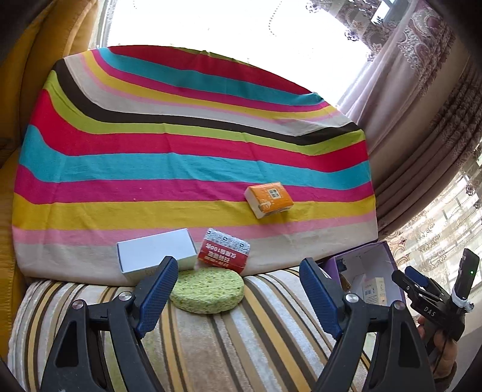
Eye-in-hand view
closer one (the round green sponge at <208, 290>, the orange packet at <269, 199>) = round green sponge
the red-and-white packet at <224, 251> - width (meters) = 0.056
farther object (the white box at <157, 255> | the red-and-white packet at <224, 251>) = red-and-white packet
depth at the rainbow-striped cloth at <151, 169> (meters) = 0.280
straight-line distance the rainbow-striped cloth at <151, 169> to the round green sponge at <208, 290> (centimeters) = 21.9
